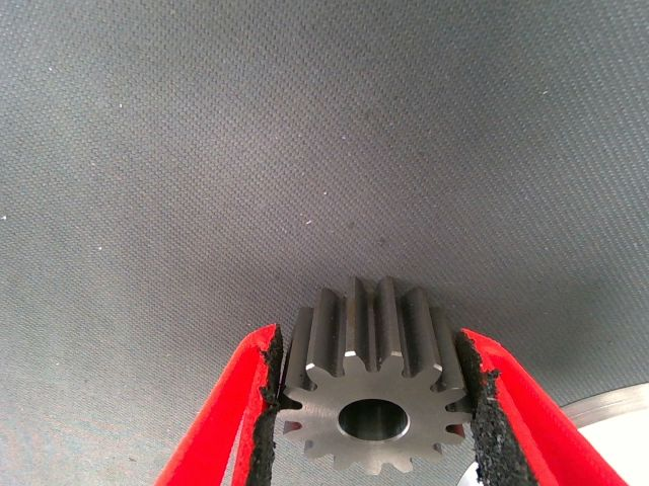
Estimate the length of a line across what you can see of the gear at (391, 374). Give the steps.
Actual span ≈ 3.7 cm
Edges: (283, 378), (460, 373)
Span in pixels = √((460 - 283)² + (378 - 373)²) = 177 px
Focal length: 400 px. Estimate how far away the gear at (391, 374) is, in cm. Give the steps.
Depth = focal length · actual span / span in pixels = 400 · 3.7 / 177 = 8.4 cm
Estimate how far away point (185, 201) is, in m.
0.085
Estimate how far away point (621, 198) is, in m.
0.079
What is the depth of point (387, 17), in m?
0.065
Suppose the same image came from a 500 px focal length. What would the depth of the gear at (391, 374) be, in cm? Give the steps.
Depth = focal length · actual span / span in pixels = 500 · 3.7 / 177 = 10.5 cm
